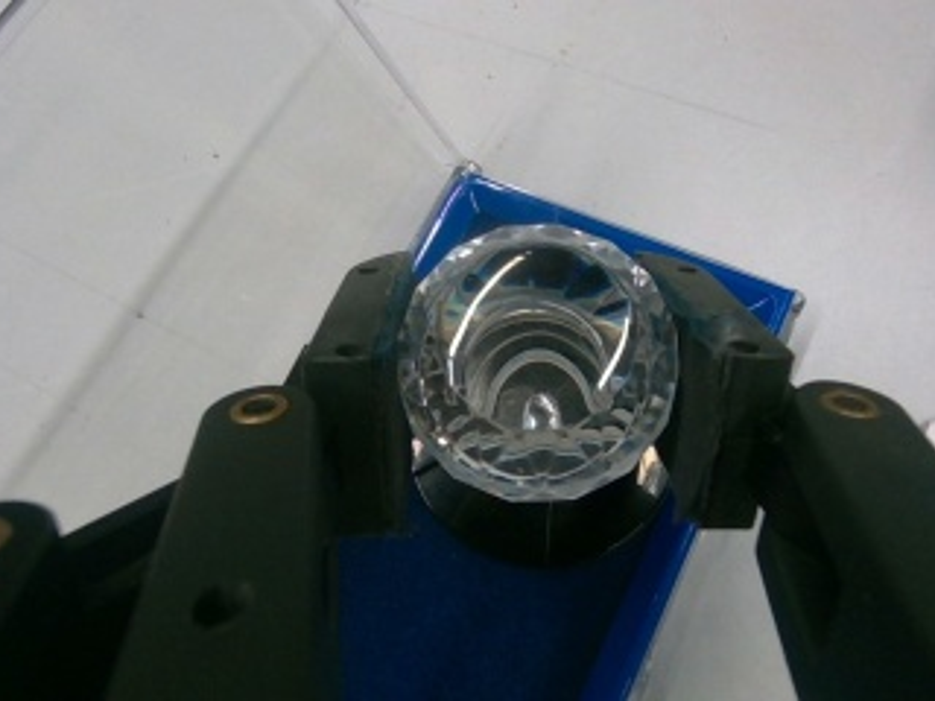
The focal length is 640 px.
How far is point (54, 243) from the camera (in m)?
0.189
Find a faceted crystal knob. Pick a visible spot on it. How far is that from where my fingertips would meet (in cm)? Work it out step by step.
Where the fingertips would meet: at (519, 323), depth ≈ 10.8 cm
Faceted crystal knob: at (536, 334), depth ≈ 10.0 cm
Ahead = object depth − fingertip depth = 10.0 − 10.8 = -0.8 cm
Right of the fingertips ≈ 0.2 cm
Down from the fingertips ≈ 0.2 cm
Straight-line distance = √(ahead² + right² + down²) = √((-0.8)² + 0.2² + 0.2²) = 0.8 cm
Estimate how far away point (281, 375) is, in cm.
16.4
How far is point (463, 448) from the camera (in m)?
0.091
